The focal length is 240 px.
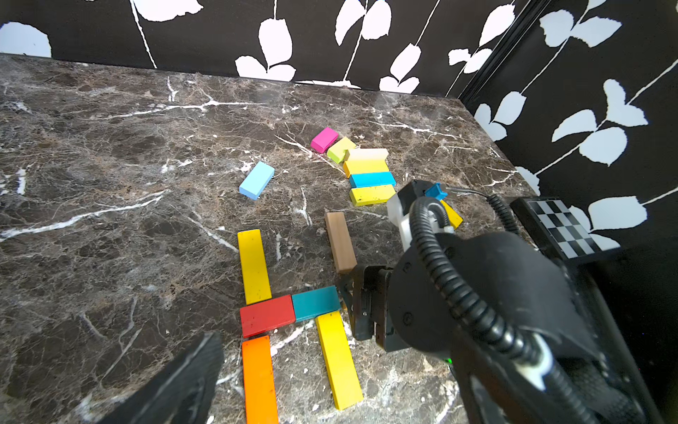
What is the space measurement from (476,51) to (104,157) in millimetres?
928

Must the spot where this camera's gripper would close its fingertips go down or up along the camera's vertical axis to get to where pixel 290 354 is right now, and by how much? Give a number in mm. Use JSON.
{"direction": "down", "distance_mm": 112}

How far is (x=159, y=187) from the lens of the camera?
337mm

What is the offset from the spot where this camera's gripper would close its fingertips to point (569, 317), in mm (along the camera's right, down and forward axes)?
(103, -5, 7)

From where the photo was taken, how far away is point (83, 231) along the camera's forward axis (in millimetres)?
281

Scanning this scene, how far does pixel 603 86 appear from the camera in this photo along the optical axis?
0.55m

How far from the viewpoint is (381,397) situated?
281 millimetres

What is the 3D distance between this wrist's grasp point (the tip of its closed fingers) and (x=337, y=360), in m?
0.21

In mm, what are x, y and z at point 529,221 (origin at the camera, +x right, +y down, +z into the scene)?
(434, 32, 522)

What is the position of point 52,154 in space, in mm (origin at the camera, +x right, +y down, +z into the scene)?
(-376, -64, 317)

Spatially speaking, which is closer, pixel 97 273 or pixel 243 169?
pixel 97 273

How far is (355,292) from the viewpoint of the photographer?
0.23 m

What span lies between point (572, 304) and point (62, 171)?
0.51 m

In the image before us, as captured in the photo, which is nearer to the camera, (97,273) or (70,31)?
(97,273)

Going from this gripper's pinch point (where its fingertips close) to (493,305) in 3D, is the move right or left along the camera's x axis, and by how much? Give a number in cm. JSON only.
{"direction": "right", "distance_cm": 6.1}

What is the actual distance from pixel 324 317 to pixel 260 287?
8.6cm

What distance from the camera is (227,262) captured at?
1.017 ft

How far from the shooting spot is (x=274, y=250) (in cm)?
33.7

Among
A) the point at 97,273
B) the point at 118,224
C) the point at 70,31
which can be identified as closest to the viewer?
the point at 97,273

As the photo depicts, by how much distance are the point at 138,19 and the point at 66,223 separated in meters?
0.36

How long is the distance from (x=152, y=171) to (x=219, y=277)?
18.4 cm

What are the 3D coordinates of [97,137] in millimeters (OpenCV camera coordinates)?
(-346, -93, 348)

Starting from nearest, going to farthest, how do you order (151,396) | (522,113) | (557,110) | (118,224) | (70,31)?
(151,396)
(118,224)
(70,31)
(557,110)
(522,113)

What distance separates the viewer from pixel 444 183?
53.3 cm

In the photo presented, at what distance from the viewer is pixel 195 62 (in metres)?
0.51

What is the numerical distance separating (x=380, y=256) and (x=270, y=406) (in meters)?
0.23

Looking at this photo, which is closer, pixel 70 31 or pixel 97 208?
pixel 97 208
